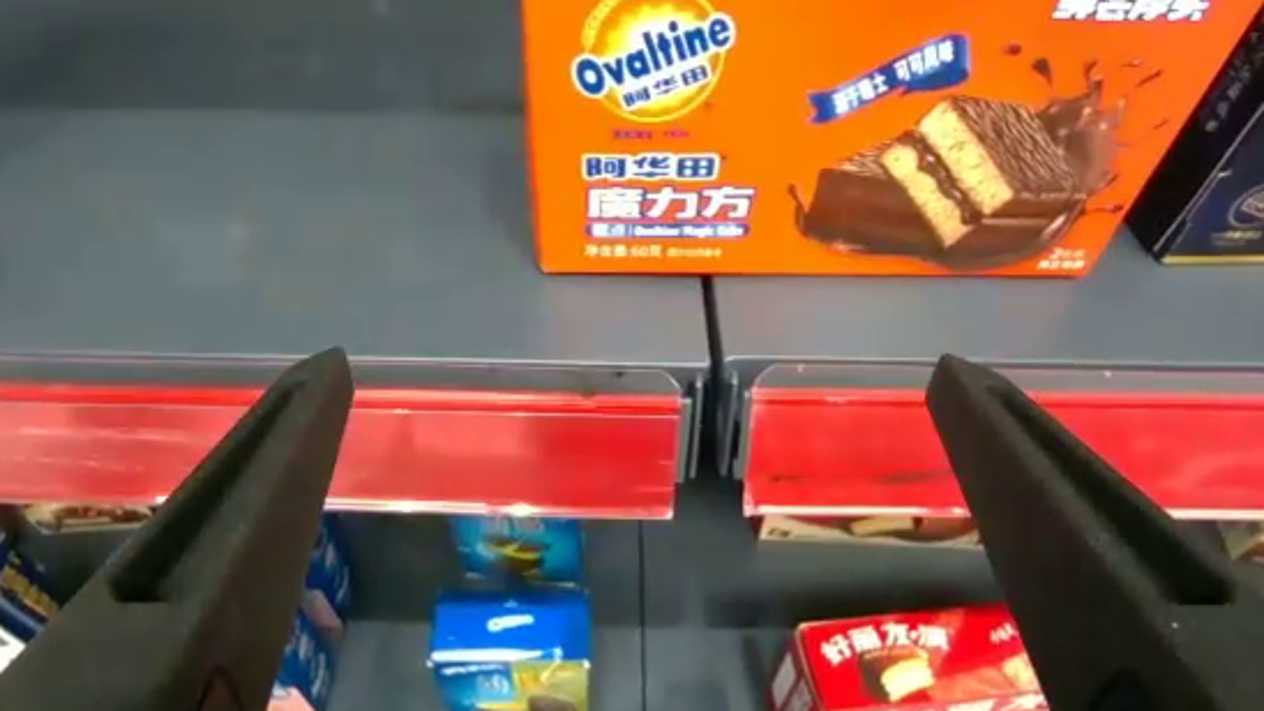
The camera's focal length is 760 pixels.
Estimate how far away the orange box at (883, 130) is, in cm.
19.9
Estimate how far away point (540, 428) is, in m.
0.213
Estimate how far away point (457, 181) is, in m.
0.273
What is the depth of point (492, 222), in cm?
25.8
